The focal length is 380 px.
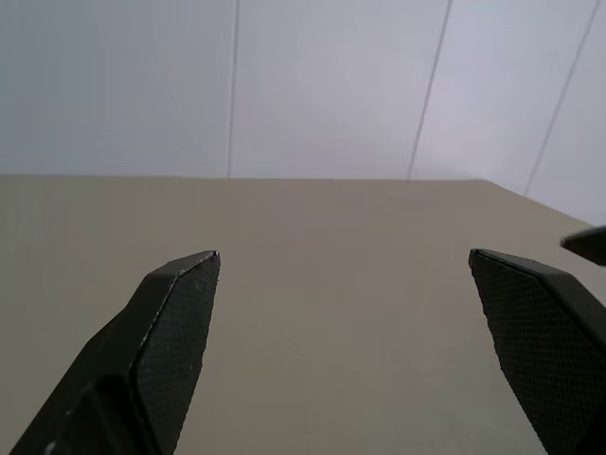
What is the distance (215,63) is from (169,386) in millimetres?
609

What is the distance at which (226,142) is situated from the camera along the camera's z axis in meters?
0.65

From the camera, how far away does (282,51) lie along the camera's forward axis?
1.988 feet

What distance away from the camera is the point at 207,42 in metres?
0.57

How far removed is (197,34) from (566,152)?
32.80 inches

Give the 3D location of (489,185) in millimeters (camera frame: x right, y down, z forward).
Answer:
(410, -99, 825)

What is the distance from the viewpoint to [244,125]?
646 millimetres

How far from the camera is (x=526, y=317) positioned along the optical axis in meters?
0.08

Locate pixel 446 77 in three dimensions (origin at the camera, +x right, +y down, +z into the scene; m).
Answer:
(0.276, -0.296, 0.719)

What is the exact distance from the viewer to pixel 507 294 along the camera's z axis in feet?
0.28

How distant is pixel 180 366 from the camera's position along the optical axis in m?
0.07

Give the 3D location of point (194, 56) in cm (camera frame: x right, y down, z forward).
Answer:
(-17.0, -27.1, 57.9)

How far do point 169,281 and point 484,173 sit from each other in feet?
2.90

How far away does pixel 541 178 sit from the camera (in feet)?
2.86

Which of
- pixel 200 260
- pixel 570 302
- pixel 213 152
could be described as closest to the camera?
pixel 570 302

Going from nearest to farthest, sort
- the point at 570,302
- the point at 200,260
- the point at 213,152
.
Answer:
the point at 570,302 < the point at 200,260 < the point at 213,152

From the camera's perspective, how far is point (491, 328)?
0.09m

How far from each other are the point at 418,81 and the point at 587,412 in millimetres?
739

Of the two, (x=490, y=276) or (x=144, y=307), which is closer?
(x=144, y=307)

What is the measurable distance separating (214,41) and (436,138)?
1.546ft

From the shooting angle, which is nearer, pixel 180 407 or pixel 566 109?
pixel 180 407

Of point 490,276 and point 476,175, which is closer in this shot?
point 490,276

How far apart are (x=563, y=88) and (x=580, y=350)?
3.101ft
